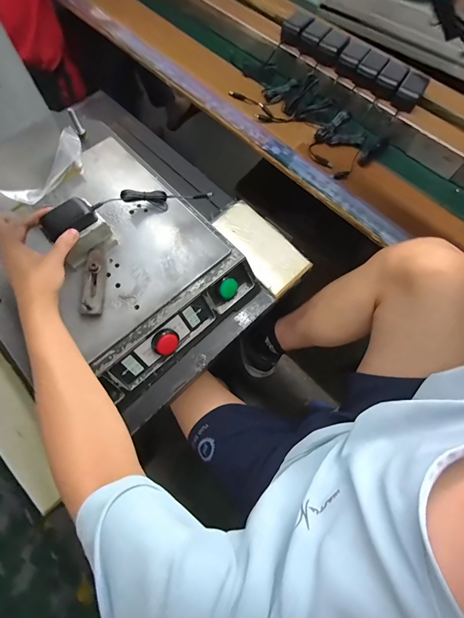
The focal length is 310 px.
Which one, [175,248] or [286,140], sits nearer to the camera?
[175,248]

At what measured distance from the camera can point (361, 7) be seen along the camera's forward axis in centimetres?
63.4

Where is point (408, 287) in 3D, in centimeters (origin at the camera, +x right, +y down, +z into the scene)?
(25.2, -3.0, 43.7)

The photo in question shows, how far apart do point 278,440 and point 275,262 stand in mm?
335

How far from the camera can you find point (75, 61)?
3.999 ft

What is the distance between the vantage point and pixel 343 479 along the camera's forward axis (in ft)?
0.933

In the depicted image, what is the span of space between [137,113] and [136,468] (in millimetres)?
1575

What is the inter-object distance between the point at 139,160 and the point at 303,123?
33.5 cm

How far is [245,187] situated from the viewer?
2.862 ft

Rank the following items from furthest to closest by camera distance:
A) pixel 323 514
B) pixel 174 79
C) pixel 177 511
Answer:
pixel 174 79
pixel 177 511
pixel 323 514

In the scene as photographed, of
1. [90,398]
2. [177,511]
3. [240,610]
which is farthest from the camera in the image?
[90,398]

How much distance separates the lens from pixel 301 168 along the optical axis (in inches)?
22.64

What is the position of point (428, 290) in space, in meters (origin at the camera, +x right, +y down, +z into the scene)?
(0.272, -0.025, 0.423)

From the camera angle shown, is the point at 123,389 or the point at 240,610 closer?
the point at 240,610

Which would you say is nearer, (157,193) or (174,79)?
(157,193)

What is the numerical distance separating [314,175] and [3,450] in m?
0.680

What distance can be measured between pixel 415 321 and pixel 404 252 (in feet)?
0.331

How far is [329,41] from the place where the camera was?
23.43 inches

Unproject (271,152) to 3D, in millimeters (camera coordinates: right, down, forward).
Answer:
(76, -302, 589)

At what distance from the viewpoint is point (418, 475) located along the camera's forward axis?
0.713 feet

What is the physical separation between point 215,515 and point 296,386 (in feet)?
1.640

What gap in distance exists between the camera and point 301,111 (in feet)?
1.999

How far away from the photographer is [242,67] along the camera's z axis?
2.205 feet
